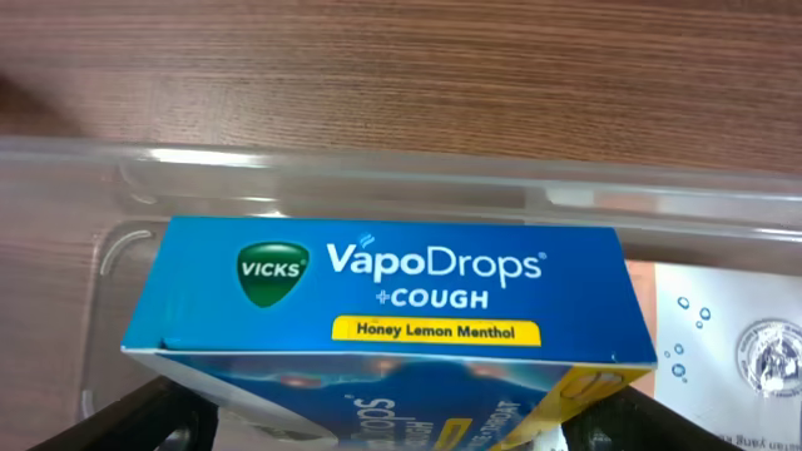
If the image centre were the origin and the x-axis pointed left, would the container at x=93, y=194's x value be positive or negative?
positive
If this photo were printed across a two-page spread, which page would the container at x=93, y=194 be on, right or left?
left
